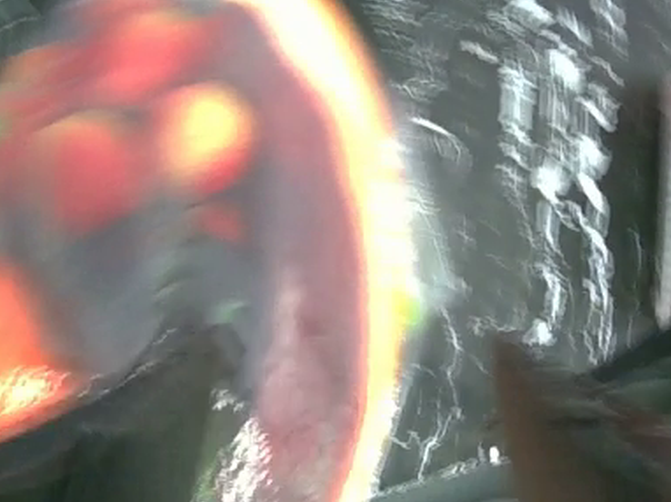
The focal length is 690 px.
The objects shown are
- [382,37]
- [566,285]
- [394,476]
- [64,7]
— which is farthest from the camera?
[566,285]

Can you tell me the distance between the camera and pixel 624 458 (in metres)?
0.081

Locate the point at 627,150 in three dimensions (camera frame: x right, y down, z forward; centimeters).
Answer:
(21.3, -7.3, 48.7)

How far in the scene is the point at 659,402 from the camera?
8.27 inches

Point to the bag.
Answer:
(295, 353)

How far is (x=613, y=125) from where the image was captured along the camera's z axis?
0.477 metres

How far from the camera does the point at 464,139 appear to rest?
1.319 ft

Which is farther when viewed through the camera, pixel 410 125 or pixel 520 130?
pixel 520 130

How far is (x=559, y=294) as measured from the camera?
45.9cm

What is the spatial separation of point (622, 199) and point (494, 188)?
132 millimetres

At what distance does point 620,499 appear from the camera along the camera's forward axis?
78 mm

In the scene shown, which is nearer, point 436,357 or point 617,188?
point 436,357

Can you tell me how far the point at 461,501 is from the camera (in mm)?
427

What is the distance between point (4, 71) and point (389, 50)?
189mm

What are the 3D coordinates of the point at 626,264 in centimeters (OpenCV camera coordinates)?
(21.6, 1.0, 49.8)

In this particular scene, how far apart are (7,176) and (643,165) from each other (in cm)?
42.9

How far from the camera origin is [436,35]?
384 millimetres

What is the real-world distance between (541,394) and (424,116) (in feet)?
0.933
